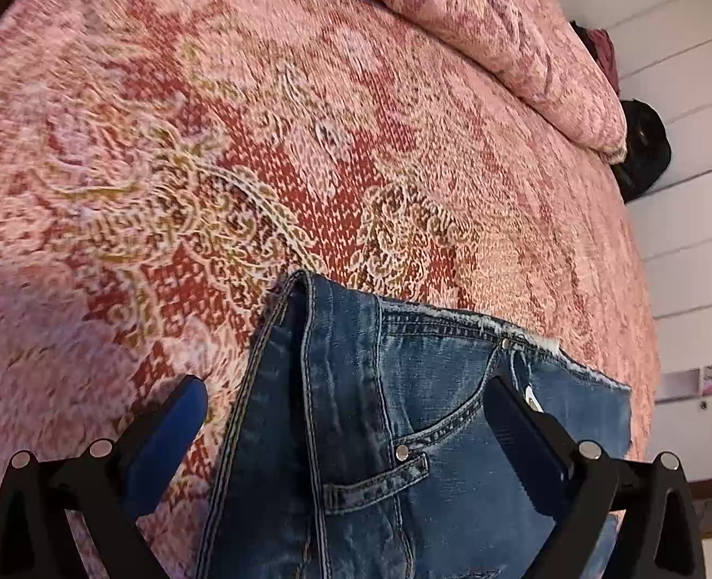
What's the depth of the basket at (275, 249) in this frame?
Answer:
Not found
